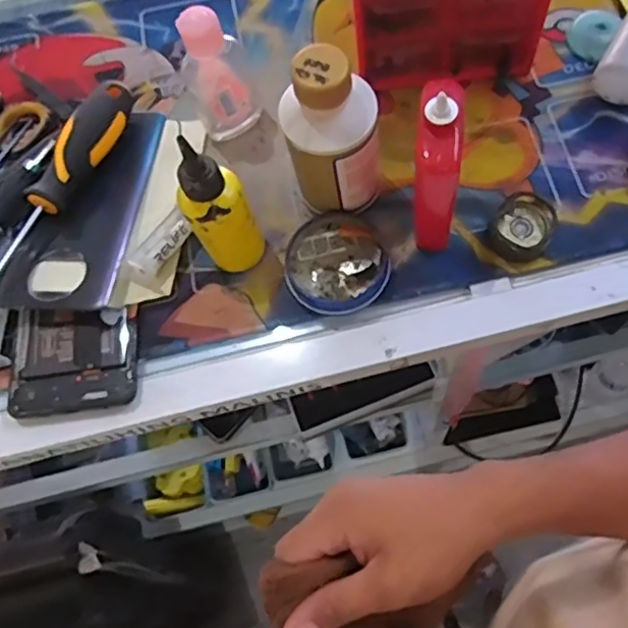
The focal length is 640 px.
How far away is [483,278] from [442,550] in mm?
161

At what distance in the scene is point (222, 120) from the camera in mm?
425

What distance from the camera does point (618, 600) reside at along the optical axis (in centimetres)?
34.2

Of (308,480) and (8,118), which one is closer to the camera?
(8,118)

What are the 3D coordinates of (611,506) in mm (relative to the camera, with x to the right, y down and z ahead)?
(178, 115, 383)

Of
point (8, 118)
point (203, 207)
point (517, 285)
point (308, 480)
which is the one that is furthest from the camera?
point (308, 480)

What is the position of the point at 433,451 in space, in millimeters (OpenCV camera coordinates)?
(200, 229, 1083)

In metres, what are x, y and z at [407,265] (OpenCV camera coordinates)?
(0.060, -0.031, 0.404)

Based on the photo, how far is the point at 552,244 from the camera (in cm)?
39.2

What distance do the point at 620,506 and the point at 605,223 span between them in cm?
17.3

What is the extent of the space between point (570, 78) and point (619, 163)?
0.07m

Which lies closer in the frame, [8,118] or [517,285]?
[517,285]

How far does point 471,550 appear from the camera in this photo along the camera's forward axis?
0.37 m

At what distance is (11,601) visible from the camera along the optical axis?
77.5 centimetres

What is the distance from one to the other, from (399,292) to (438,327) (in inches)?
1.27

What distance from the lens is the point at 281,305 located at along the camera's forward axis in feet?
1.34

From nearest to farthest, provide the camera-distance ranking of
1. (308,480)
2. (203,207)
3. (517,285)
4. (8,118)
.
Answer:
(203,207)
(517,285)
(8,118)
(308,480)

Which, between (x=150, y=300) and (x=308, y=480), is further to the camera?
(x=308, y=480)

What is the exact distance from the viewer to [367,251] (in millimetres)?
399

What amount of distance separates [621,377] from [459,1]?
797 mm

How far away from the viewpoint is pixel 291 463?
3.588ft

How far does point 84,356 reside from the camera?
0.40 metres

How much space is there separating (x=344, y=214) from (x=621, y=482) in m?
0.23
